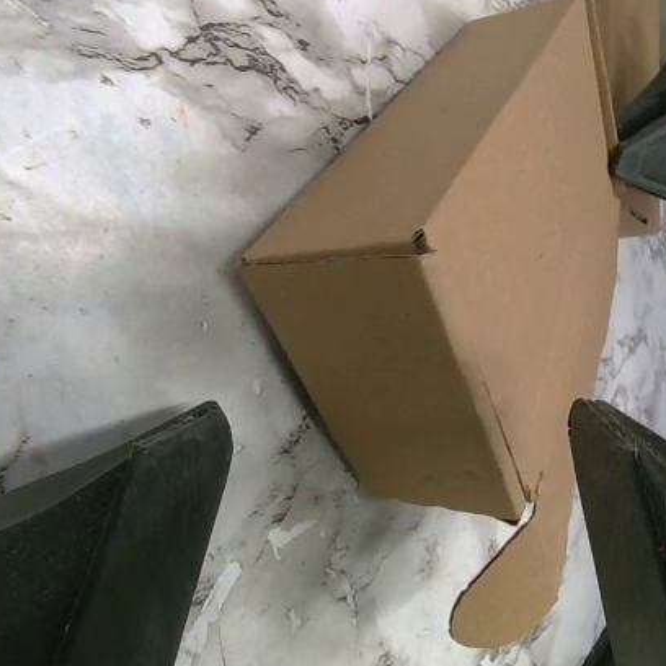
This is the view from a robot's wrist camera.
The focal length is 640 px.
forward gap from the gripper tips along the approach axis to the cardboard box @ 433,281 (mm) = 11
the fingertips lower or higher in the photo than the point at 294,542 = higher
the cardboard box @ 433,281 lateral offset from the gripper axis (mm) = 8 to the right
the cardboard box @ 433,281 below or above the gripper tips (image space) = above
